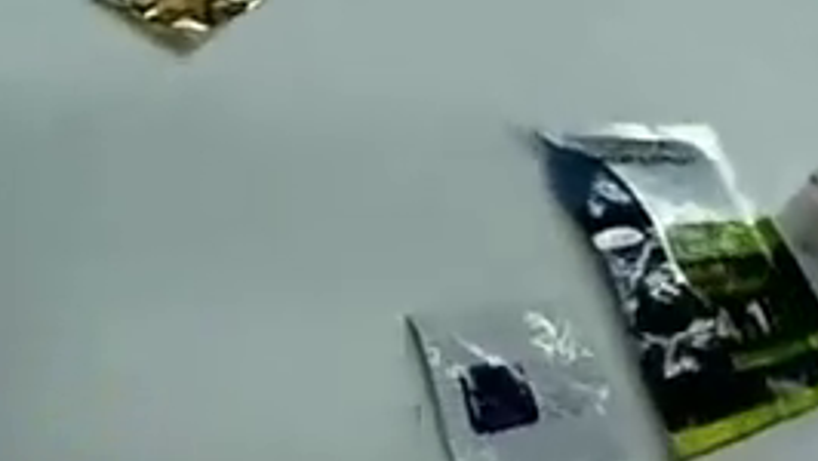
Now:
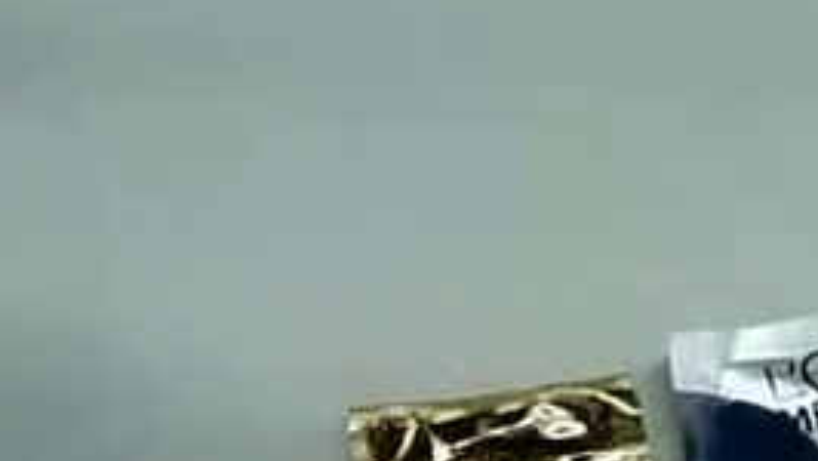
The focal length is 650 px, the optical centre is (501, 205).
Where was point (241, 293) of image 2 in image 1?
[296, 85]
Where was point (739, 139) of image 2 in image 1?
[550, 51]
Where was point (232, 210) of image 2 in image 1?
[280, 47]
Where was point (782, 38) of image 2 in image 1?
[571, 11]
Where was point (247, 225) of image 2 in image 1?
[292, 55]
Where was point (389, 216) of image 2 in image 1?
[374, 59]
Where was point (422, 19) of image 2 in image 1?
out of view
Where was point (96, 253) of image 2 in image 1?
[188, 61]
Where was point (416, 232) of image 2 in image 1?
[390, 67]
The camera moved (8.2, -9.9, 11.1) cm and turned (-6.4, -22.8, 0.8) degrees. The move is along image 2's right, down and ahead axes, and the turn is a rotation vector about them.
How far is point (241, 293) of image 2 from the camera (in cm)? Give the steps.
Match in image 1: (296, 85)
Lens distortion: too large to triangulate
Depth ≈ 14.9 cm
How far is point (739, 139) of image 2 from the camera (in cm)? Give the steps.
Match in image 1: (550, 51)
Lens distortion: too large to triangulate
Depth ≈ 18.0 cm
